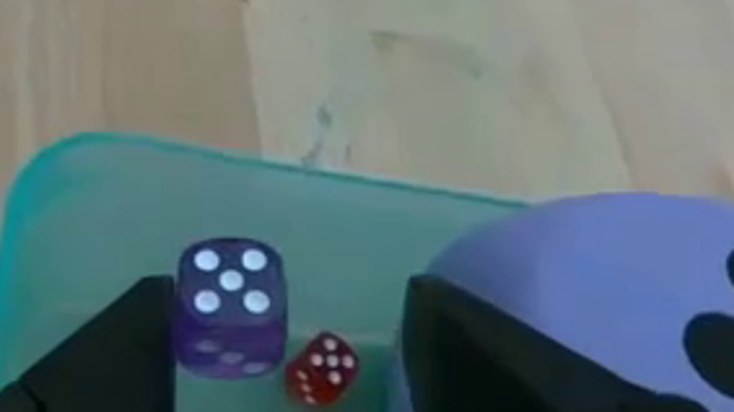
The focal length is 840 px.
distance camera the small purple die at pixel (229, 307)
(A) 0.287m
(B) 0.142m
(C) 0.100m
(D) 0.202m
C
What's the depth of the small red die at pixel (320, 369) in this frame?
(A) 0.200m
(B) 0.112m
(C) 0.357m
A
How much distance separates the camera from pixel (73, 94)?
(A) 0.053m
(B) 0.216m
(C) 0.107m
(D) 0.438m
B
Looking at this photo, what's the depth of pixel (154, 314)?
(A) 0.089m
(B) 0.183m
A
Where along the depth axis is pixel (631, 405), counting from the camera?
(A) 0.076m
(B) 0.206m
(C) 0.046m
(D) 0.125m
A
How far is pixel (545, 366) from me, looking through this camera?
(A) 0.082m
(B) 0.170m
A
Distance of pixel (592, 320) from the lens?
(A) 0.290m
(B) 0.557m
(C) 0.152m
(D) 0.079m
C
